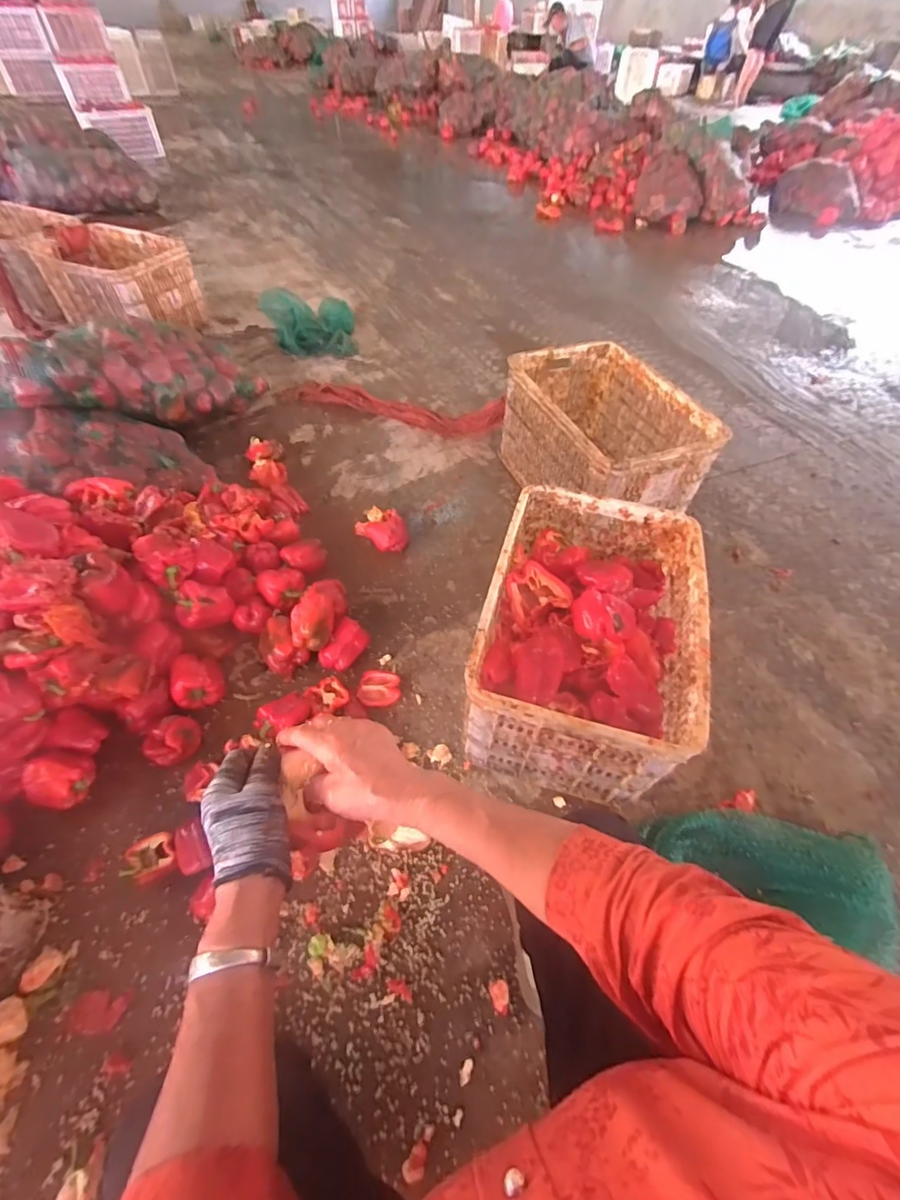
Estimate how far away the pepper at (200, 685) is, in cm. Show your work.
Edge pixels: (191, 653), (191, 711)
Physical size ≈ 11.6 cm
Size in pixels = 711 - 653 = 58 px
Focal length ≈ 480 px
Distance from the camera = focal length · physical size / size in pixels = 480 · 11.6 / 58 = 96.0 cm
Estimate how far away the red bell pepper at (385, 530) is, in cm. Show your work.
Edge pixels: (354, 530), (407, 530)
Physical size ≈ 14.2 cm
Size in pixels = 407 - 354 = 53 px
Distance from the camera = focal length · physical size / size in pixels = 480 · 14.2 / 53 = 128.6 cm
